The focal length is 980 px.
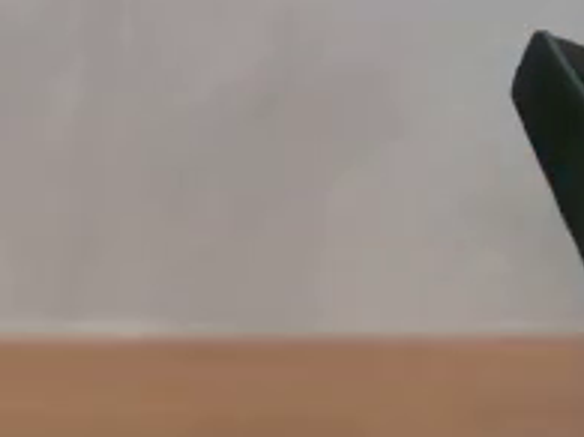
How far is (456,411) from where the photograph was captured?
797 millimetres

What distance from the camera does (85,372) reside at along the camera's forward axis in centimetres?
72.0

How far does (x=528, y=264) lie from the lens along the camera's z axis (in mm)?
859

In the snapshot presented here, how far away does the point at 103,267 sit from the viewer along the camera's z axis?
28.79 inches

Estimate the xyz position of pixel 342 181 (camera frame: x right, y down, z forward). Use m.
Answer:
(0.034, -0.029, 0.754)

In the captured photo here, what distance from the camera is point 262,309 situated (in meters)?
0.797

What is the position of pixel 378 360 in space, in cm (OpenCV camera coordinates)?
(6.4, 11.2, 82.7)

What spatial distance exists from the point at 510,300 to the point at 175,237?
0.303 m

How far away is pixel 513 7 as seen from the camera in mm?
718

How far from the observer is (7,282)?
2.334ft

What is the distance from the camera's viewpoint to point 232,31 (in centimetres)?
65.7

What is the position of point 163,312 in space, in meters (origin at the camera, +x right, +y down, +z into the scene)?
(-0.103, 0.074, 0.772)

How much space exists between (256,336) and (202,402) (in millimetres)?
99

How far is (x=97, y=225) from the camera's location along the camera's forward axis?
0.709 meters

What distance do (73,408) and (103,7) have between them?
0.279 metres

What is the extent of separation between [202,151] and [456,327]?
294mm
